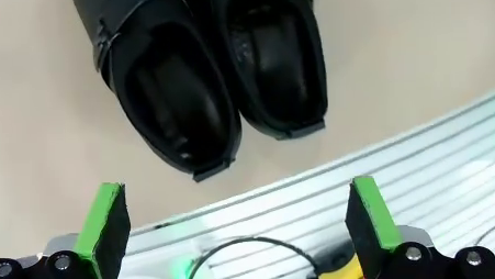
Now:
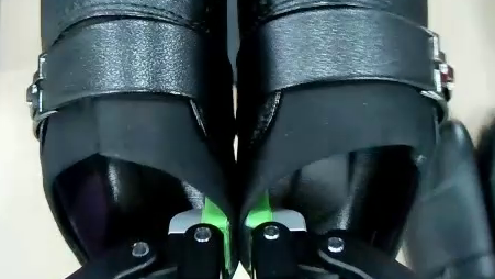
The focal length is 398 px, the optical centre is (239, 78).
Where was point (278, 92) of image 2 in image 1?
moved
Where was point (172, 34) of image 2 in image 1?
moved
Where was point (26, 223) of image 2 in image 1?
out of view
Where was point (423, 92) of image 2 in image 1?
on the gripper
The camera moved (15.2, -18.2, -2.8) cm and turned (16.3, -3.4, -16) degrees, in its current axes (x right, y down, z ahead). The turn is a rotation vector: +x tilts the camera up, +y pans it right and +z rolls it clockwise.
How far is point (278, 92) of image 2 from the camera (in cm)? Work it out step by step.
Same point in image 1: it moved, so can't triangulate
Depth by eye ≈ 11.3 cm
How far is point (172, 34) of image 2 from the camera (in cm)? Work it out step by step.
Same point in image 1: it moved, so can't triangulate
Depth by eye ≈ 11.3 cm
